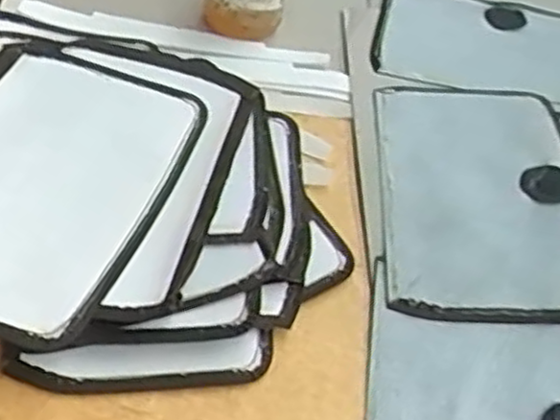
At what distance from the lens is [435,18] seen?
0.665 m

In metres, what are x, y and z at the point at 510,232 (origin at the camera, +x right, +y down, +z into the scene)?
(0.152, 0.015, 0.497)

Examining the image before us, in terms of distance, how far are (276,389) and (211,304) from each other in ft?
0.204

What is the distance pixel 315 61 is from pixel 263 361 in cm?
27.0

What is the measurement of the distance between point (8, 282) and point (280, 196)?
0.179 metres

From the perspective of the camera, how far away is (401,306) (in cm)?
47.0

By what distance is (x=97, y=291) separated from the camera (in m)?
0.429

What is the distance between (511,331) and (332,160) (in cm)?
17.7

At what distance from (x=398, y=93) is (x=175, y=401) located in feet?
0.995

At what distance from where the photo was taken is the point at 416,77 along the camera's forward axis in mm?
606

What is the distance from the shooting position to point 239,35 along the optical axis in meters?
0.633

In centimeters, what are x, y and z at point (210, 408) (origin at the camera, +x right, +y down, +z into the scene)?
(-3.9, 11.2, 42.6)

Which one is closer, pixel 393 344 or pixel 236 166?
pixel 393 344

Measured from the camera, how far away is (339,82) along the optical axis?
0.596m

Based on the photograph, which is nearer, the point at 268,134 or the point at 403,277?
the point at 403,277

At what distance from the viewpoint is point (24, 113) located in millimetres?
523

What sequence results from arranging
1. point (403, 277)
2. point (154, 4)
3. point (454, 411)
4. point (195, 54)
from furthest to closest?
point (154, 4), point (195, 54), point (403, 277), point (454, 411)

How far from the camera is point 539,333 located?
0.458m

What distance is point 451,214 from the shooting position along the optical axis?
1.670 feet

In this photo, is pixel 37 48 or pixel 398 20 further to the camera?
pixel 398 20

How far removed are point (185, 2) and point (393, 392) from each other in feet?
1.502

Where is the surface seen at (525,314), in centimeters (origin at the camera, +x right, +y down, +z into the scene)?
(15.1, 6.4, 46.4)

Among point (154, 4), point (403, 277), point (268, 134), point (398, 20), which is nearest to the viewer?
point (403, 277)
